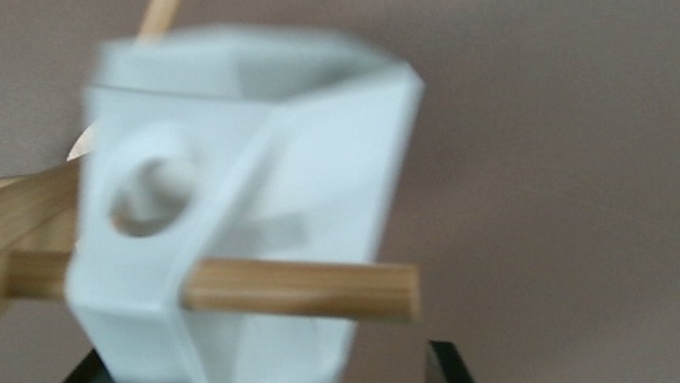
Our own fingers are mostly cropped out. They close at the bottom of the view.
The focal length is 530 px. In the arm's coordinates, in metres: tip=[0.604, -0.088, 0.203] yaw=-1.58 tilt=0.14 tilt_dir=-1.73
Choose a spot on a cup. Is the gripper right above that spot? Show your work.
Cup: at (272, 371)
Going straight down, the gripper lands at: (276, 374)
Error right in the picture: about -0.002 m
Error up in the picture: about 0.007 m
Picture right, in the arm's axes = (cos(yaw), sin(yaw)) = (cos(-1.58), sin(-1.58)) = (-0.009, -1.000)
Picture up, in the arm's axes = (-sin(yaw), cos(yaw)) = (1.000, -0.009)
Move = error right * picture right + error up * picture up = -0.002 * (-0.009, -1.000) + 0.007 * (1.000, -0.009) = (0.007, 0.002) m
Goal = tip + move = (0.604, -0.088) + (0.007, 0.002) = (0.611, -0.086) m
Distance to move = sqrt(0.007^2 + 0.002^2) = 0.007 m
Lined up (within 0.02 m)? 0.007 < 0.02, so yes
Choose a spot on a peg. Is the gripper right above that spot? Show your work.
Peg: at (306, 289)
Going straight down, the gripper lands at: (276, 374)
Error right in the picture: about 0.002 m
Error up in the picture: about 0.049 m
Picture right, in the arm's axes = (cos(yaw), sin(yaw)) = (cos(-1.58), sin(-1.58)) = (-0.009, -1.000)
Picture up, in the arm's axes = (-sin(yaw), cos(yaw)) = (1.000, -0.009)
Move = error right * picture right + error up * picture up = 0.002 * (-0.009, -1.000) + 0.049 * (1.000, -0.009) = (0.049, -0.002) m
Goal = tip + move = (0.604, -0.088) + (0.049, -0.002) = (0.653, -0.090) m
Distance to move = sqrt(0.049^2 + (-0.002)^2) = 0.049 m
Lined up (within 0.02 m)? 0.049 >= 0.02, so no
